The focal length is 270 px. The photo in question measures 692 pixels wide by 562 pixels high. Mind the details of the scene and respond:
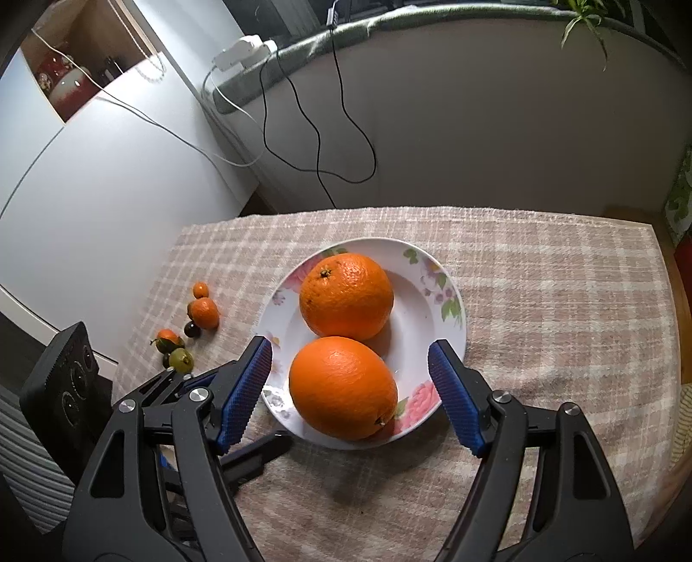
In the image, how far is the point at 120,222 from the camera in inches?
15.50

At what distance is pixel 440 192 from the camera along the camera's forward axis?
0.585m

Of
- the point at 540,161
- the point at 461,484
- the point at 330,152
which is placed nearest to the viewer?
the point at 461,484

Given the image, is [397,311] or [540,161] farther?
[540,161]

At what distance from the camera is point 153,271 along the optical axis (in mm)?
473

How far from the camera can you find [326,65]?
0.383 metres

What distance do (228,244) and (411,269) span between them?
0.303m

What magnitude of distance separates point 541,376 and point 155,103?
0.796 meters

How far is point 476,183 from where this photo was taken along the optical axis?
0.526 m

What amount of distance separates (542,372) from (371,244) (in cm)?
18.5

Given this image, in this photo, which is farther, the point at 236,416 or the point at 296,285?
the point at 296,285

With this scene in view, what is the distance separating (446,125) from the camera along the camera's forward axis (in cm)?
43.4

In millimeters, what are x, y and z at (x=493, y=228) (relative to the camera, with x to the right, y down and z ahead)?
(145, -45, 235)

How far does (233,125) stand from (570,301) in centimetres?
74.5

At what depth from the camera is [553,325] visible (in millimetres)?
166

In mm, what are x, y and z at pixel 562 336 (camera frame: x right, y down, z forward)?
(172, 51, 158)

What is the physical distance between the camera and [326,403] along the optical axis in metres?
0.133

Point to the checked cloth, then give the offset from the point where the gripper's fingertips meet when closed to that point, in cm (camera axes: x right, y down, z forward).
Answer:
(554, 303), offset (17.3, -1.1, 4.5)
